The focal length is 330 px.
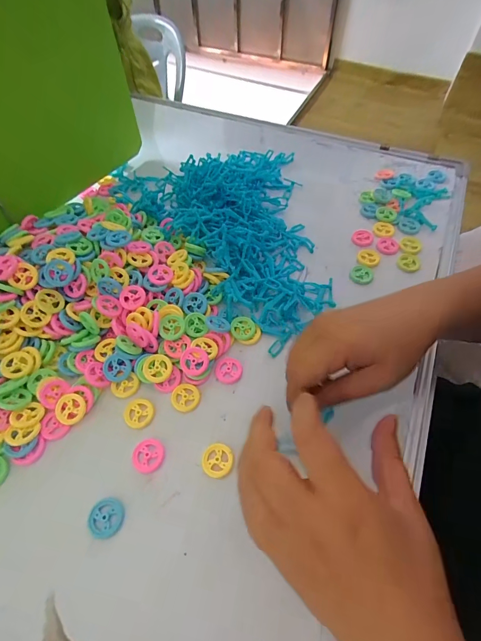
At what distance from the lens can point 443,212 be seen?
510mm

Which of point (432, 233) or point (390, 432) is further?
point (432, 233)

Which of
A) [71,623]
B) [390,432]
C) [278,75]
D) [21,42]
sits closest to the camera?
[390,432]

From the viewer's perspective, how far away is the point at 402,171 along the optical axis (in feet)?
1.92

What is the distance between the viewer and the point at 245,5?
5.823ft

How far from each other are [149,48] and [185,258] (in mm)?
1132

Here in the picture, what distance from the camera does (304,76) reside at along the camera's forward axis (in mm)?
2049

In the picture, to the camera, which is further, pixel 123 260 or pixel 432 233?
pixel 432 233

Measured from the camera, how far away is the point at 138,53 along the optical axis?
33.33 inches

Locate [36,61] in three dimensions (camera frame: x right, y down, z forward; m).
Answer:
(-0.293, -0.371, 0.471)

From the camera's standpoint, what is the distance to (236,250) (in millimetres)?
436

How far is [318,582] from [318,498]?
0.05m

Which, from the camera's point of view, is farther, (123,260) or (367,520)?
(123,260)

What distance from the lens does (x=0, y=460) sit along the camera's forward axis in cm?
31.3

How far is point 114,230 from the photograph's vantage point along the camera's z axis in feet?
1.34

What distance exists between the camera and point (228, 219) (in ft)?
1.51

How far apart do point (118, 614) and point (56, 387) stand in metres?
0.21

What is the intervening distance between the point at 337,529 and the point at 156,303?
29.7 cm

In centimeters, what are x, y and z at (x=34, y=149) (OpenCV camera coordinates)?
(-37.8, -31.4, 60.2)

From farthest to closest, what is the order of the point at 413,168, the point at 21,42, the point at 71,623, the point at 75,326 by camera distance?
the point at 413,168, the point at 21,42, the point at 75,326, the point at 71,623

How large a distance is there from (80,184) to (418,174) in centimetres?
64.3

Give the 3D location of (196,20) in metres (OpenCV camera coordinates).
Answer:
(-0.279, -1.886, 2.067)

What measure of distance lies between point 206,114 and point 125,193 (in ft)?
1.06
